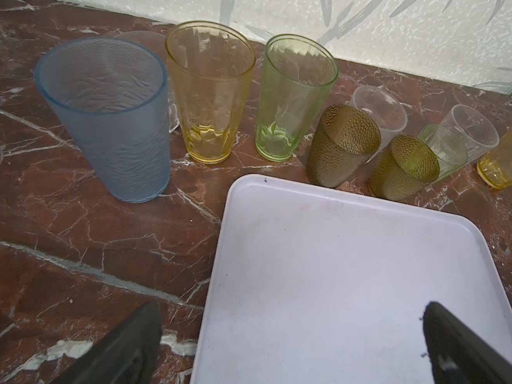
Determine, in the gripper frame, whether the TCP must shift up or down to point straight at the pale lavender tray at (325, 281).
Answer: down
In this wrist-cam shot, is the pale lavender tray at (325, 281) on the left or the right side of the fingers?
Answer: right
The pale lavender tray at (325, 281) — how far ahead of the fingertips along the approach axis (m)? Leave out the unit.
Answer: 0.152
